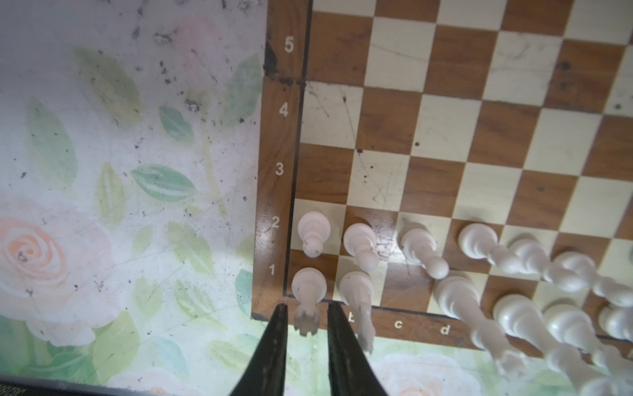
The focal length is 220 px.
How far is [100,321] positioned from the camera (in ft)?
0.501

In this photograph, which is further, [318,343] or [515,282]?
[318,343]

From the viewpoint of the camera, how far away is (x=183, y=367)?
6.23 inches

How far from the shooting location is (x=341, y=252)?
0.114 m

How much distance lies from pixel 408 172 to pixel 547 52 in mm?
69

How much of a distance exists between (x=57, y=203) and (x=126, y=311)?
7.7 cm

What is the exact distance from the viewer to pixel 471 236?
104 mm

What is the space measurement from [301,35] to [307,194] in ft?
0.211

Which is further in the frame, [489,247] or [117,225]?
[117,225]

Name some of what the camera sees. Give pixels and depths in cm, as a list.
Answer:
- white rook (308, 291): 10.5 cm

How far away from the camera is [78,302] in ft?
0.492

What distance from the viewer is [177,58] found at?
11.3 cm

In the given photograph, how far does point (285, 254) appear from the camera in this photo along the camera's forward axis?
0.116 metres

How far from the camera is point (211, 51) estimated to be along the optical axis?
0.112 m

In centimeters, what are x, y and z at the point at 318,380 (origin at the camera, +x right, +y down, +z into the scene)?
(0.7, 12.3, 15.4)

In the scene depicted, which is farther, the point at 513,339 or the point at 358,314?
the point at 513,339

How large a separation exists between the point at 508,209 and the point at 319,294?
98mm

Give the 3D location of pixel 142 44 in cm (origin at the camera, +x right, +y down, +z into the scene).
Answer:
(-8.4, -6.9, 11.3)
